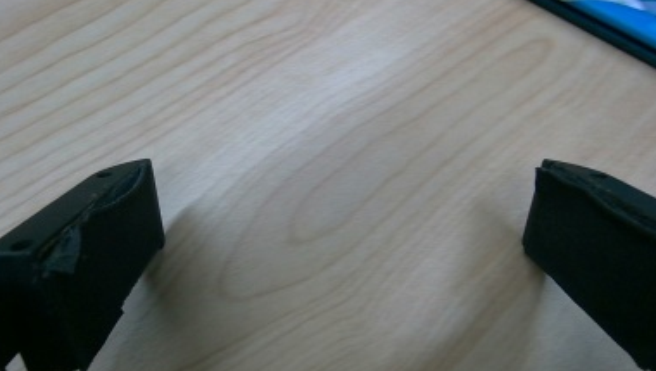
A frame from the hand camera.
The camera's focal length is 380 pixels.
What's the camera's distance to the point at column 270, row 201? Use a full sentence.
In this image, the depth of the point at column 270, row 201 is roughly 10.2 centimetres.
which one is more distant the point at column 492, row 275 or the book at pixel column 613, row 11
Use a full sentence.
Of the pair the point at column 492, row 275 and the book at pixel column 613, row 11, the one farther out is the book at pixel column 613, row 11.
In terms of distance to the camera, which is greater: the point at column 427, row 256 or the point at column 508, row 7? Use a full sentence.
Of the point at column 427, row 256 and the point at column 508, row 7, the one sitting further away is the point at column 508, row 7.
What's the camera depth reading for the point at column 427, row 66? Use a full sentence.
Measured from the camera, the point at column 427, row 66 is 11.9 centimetres away.
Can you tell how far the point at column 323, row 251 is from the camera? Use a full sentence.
Relative to the camera, the point at column 323, row 251 sits at a depth of 9.8 centimetres.
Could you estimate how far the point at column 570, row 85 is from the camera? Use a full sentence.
Measured from the camera, the point at column 570, row 85 is 11.7 centimetres away.
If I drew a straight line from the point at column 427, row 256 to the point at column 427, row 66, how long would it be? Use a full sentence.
The 3D distance between the point at column 427, row 256 and the point at column 427, row 66 comes to 6.0 centimetres.
